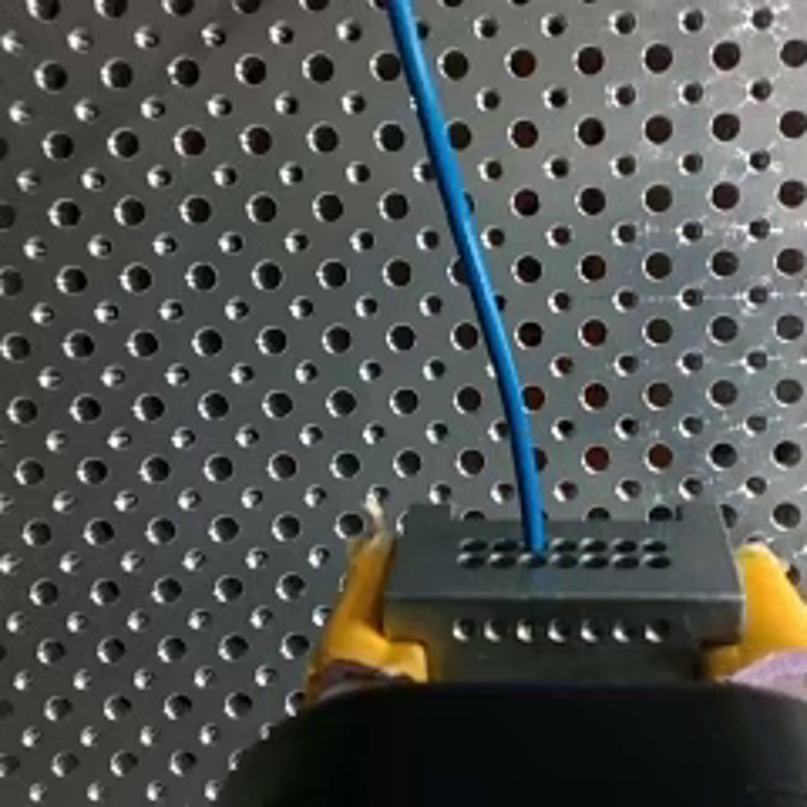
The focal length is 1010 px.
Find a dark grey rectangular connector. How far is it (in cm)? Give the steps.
Pixel: (606, 610)
Edge pixels: (388, 595), (741, 595)
Span in pixels = 741 - 388 = 353 px
Real span ≈ 4.0 cm
Depth = focal length * real span / span in pixels = 1010 * 4.0 / 353 = 11.4 cm
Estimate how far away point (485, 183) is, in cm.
30.6
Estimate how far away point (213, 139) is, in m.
0.305
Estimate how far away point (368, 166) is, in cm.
30.6
